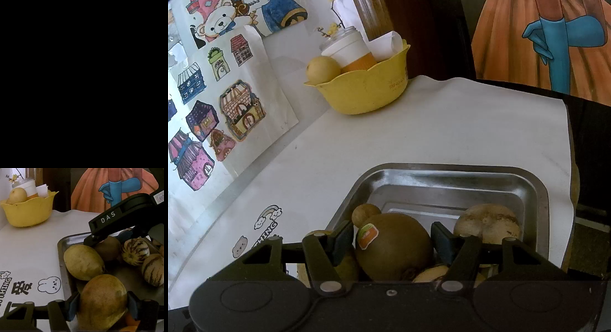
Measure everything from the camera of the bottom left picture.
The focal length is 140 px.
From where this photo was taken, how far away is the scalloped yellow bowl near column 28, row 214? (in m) That's 0.391 metres.
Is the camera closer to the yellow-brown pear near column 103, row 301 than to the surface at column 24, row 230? Yes.
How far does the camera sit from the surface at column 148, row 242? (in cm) It's about 28.4 centimetres away.
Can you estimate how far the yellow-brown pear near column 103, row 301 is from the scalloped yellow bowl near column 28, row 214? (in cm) I get 36.7 centimetres.
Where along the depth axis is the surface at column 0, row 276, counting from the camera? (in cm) Close to 23.2 centimetres.
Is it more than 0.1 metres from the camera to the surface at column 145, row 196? Yes.
